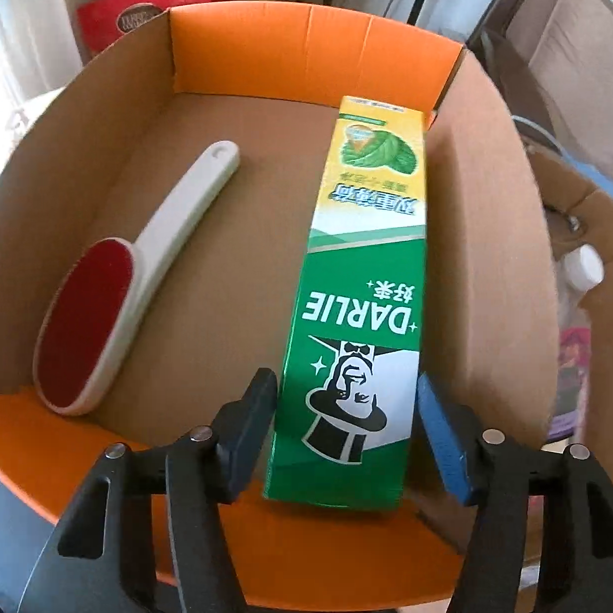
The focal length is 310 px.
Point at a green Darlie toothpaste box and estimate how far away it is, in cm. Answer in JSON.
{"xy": [365, 308], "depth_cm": 12.6}
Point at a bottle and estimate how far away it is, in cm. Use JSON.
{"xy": [582, 266], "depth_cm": 15.5}
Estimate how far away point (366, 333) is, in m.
0.12
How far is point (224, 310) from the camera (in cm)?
15.7
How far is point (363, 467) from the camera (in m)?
0.10
